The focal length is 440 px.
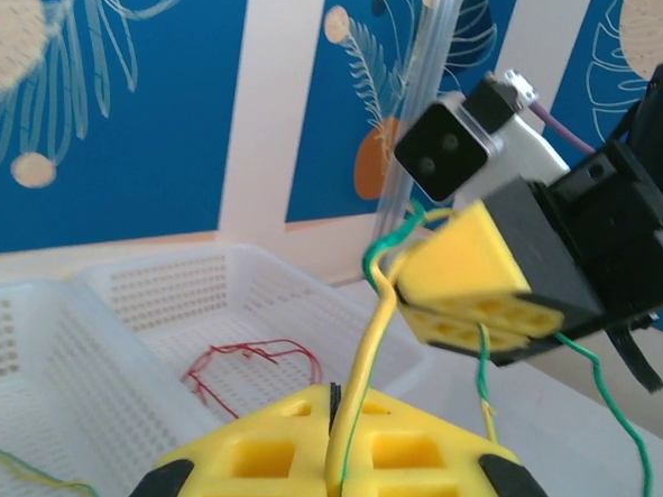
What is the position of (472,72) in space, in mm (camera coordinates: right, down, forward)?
(248, -309, 770)

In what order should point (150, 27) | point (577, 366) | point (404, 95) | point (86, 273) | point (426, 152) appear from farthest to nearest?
point (404, 95)
point (577, 366)
point (86, 273)
point (150, 27)
point (426, 152)

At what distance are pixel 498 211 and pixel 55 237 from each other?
1.585 ft

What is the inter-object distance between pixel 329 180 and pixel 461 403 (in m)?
0.407

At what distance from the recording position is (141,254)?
1.829 ft

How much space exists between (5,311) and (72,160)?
0.165 m

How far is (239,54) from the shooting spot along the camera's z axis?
0.549m

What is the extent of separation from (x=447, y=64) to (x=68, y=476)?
808 mm

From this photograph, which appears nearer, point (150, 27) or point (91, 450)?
point (91, 450)

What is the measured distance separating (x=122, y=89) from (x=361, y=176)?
1.477 feet

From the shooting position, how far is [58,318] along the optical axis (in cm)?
44.3

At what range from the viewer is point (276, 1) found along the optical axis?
55.6 cm

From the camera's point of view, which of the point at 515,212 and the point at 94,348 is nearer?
the point at 515,212

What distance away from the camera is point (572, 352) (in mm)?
708

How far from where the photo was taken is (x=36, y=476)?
35.9 cm

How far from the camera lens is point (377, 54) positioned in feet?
2.378

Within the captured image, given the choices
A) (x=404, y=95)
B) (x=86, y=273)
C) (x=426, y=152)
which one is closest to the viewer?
(x=426, y=152)

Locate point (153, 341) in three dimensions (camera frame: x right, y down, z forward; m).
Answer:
(-0.226, 0.118, 0.555)

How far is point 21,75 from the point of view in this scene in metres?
0.402

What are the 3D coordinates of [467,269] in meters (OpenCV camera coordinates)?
(0.044, 0.007, 0.143)

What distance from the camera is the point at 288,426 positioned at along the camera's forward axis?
0.241 feet

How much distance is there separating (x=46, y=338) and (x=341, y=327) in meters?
0.323

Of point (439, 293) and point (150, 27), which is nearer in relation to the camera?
point (439, 293)
